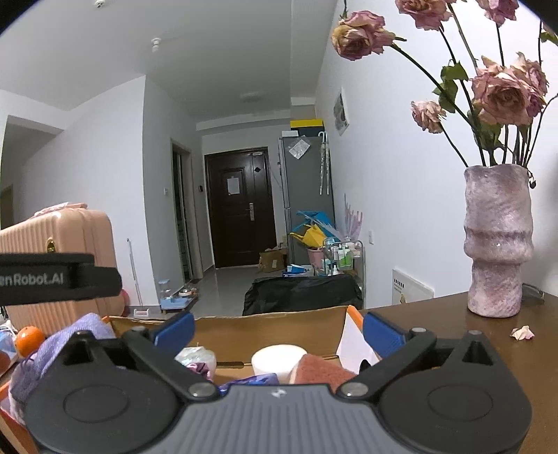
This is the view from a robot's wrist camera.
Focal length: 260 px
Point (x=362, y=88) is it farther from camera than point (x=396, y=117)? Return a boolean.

true

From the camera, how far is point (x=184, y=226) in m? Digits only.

3.64

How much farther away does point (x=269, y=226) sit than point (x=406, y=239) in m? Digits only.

3.56

